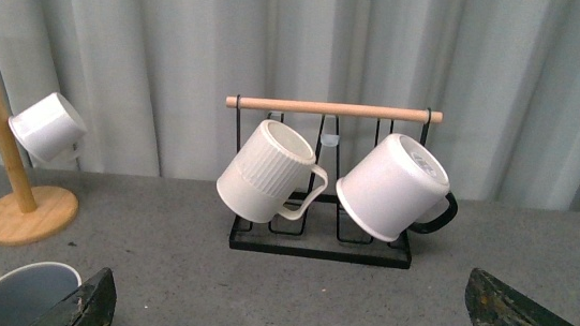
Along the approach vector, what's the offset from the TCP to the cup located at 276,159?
Approx. 0.33 metres

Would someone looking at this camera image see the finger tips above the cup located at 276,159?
No

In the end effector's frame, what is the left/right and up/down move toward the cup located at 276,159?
Right: 0.02 metres; down: 0.14 metres

